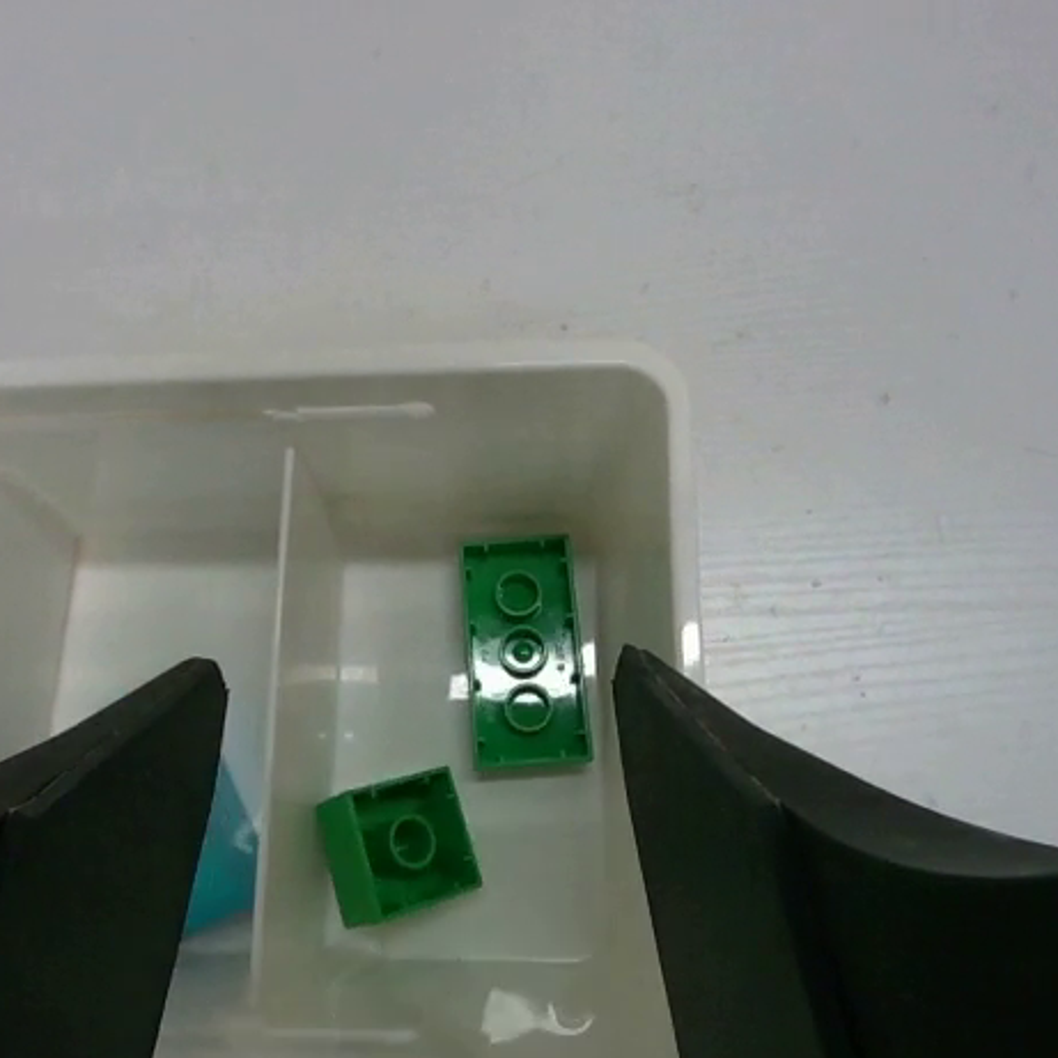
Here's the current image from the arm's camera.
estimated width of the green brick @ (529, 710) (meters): 0.03
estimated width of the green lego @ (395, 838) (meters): 0.04
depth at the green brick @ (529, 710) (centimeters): 25
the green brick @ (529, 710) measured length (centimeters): 6
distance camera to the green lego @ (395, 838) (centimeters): 23
